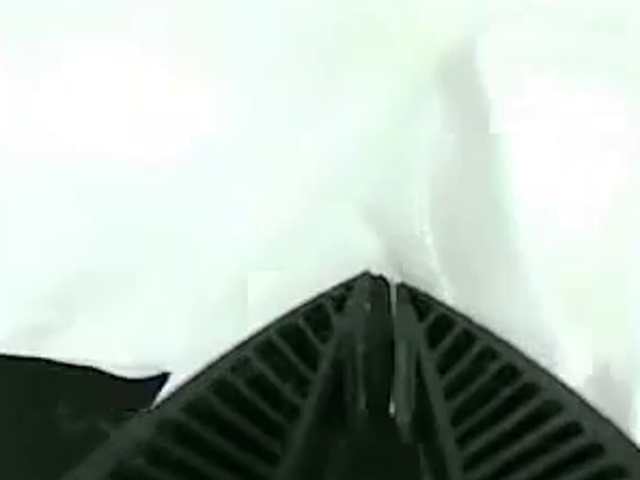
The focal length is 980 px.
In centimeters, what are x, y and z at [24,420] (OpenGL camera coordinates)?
(-7.0, -4.3, -24.6)

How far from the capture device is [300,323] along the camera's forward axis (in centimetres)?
12.5

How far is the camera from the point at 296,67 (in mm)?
157

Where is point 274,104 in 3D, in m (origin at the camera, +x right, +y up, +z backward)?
(-0.008, 0.022, -0.162)

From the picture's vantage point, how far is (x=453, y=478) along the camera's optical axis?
0.097 meters

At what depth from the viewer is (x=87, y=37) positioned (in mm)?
157

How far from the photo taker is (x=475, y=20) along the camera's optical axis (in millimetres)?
147

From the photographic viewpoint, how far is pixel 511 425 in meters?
0.102

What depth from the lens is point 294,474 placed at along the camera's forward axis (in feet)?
0.332

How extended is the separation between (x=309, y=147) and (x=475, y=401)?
6.9 cm

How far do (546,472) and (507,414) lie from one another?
11 millimetres

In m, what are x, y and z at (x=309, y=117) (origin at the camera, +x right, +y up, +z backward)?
(-0.002, 0.020, -0.162)

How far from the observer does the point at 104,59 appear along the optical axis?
0.523 ft

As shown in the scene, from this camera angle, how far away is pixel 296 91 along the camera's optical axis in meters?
0.160
